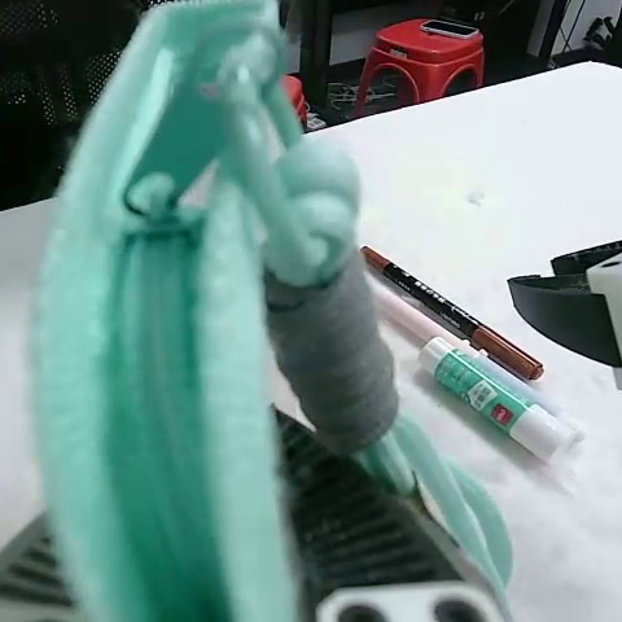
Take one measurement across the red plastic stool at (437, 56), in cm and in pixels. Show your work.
Actual size ~ 35.7 cm
Edge pixels: (363, 72), (481, 47)
Size in the image = sqrt((481 - 363)**2 + (72 - 47)**2) = 121 px
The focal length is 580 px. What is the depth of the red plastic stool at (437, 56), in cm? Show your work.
Depth = focal length * actual size / size in the image = 580 * 35.7 / 121 = 171.1 cm
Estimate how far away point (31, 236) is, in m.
0.457
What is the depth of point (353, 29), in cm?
219.1
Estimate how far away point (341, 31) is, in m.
2.197
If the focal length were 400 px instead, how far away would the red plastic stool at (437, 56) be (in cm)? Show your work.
Depth = focal length * actual size / size in the image = 400 * 35.7 / 121 = 118.0 cm
